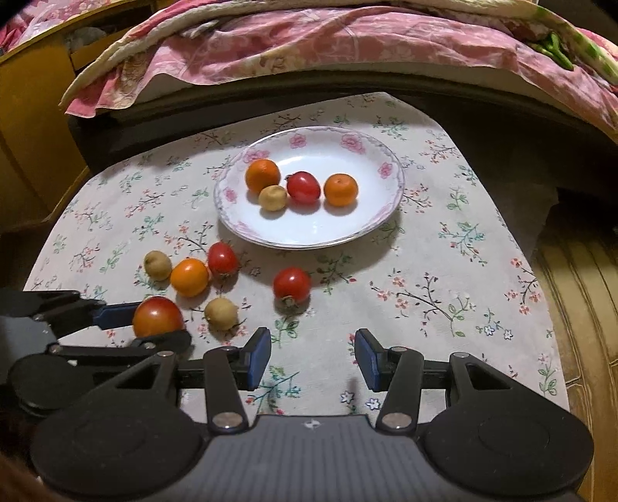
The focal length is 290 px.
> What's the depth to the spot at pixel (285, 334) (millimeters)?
213mm
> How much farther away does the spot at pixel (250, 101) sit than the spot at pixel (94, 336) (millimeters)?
135mm
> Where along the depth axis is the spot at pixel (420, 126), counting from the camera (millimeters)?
352mm
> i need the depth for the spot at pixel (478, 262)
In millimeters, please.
230mm
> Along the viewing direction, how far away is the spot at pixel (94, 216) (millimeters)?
313mm
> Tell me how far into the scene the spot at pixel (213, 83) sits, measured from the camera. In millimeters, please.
303mm
